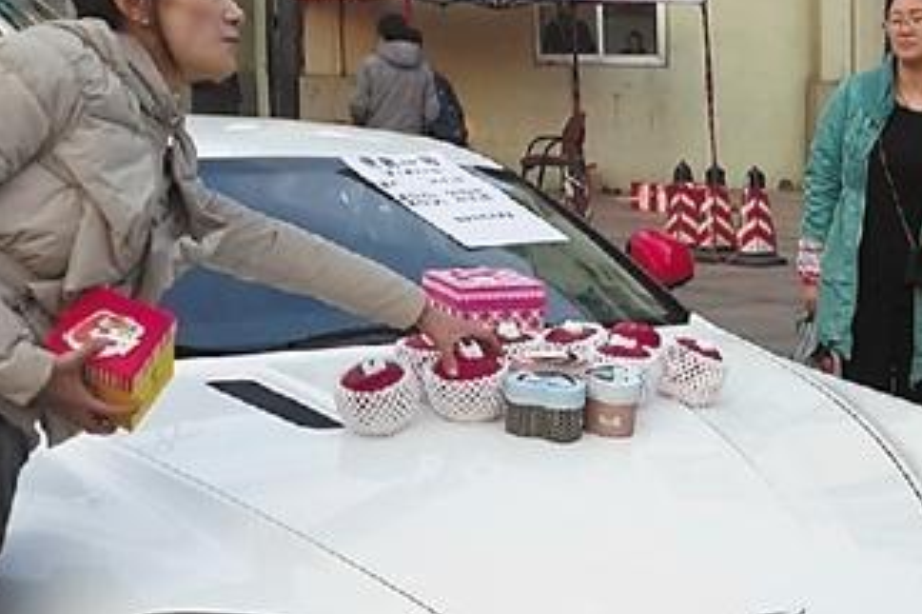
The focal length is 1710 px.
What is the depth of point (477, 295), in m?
3.486
